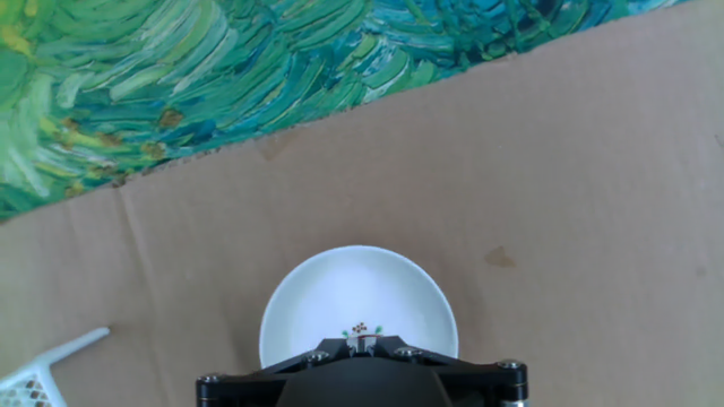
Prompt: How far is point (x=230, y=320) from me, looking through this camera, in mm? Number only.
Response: 286

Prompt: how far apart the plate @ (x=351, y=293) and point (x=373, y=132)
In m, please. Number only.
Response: 0.090

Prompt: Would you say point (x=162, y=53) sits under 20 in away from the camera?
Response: yes

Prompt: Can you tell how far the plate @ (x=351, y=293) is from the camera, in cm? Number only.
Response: 27.6

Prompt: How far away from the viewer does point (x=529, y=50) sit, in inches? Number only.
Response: 11.2

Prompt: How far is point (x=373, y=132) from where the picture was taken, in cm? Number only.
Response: 28.6

